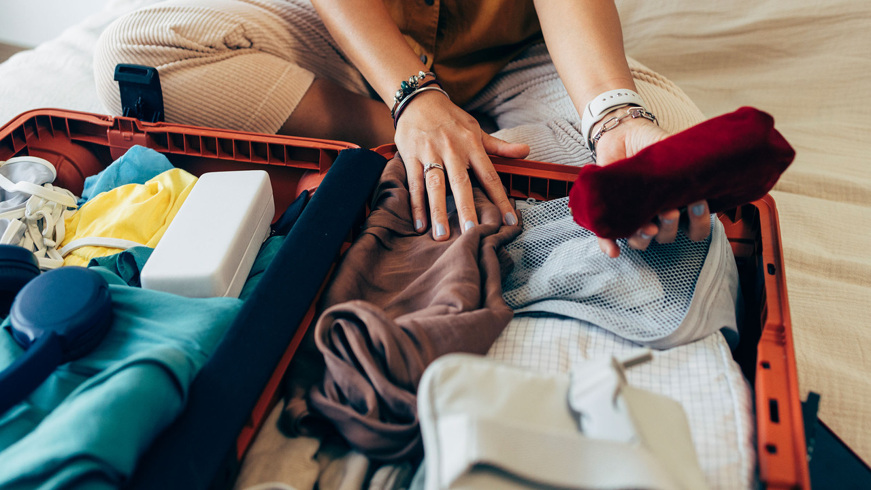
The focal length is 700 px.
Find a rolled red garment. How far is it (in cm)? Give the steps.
Position in the image: (684, 173)
Edges: (572, 210), (784, 140)
Apparent size = √((784 − 572)² + (210 − 140)²) = 223 px
Actual size ≈ 18.1 cm
Depth = focal length × actual size / apparent size = 700 × 18.1 / 223 = 56.8 cm
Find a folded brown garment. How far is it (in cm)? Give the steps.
Position in the image: (406, 316)
Edges: (348, 441), (473, 190)
Apparent size = √((473 − 348)² + (441 − 190)²) = 280 px
Actual size ≈ 23.7 cm
Depth = focal length × actual size / apparent size = 700 × 23.7 / 280 = 59.2 cm
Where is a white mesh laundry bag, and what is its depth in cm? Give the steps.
Position in the image: (622, 282)
Edges: (506, 250), (736, 303)
Apparent size = √((736 − 506)² + (303 − 250)²) = 236 px
Actual size ≈ 21.4 cm
Depth = focal length × actual size / apparent size = 700 × 21.4 / 236 = 63.5 cm
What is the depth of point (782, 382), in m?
0.54
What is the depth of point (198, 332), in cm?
58.5
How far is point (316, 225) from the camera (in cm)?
68.2
